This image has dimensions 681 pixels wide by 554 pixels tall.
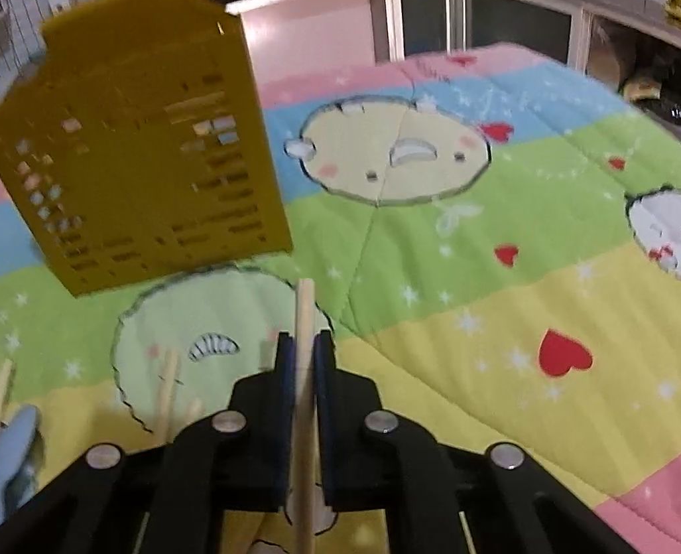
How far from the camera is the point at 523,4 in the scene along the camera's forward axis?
103.2 cm

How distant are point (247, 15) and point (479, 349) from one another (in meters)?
1.15

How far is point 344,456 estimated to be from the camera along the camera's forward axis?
75 mm

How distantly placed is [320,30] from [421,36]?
0.42 metres

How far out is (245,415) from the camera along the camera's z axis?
0.274 feet

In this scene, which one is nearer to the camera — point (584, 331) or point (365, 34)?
point (584, 331)

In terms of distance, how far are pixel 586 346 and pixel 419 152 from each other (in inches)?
6.96

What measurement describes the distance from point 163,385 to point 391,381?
107mm

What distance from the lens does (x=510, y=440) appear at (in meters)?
0.15

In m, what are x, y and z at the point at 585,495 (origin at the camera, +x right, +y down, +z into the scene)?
(0.100, 0.090, 0.126)

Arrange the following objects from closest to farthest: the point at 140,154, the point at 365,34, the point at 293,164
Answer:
the point at 140,154 < the point at 293,164 < the point at 365,34

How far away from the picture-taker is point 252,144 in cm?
19.0

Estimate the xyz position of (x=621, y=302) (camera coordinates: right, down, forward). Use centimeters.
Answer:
(14.6, 1.7, 17.6)

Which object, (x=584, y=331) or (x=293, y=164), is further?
(x=293, y=164)

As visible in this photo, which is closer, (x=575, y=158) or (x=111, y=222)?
(x=111, y=222)

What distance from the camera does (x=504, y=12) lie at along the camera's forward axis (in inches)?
44.04

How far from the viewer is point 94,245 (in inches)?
8.08

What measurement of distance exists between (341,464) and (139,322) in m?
0.17

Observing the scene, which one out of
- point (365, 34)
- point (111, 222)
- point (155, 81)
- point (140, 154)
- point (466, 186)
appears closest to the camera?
point (155, 81)

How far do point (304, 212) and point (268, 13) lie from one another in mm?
1047

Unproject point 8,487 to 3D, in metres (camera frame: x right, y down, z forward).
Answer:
(-0.162, 0.114, 0.135)

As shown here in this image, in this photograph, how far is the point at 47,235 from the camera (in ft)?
0.63

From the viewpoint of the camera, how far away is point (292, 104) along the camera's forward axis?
345mm
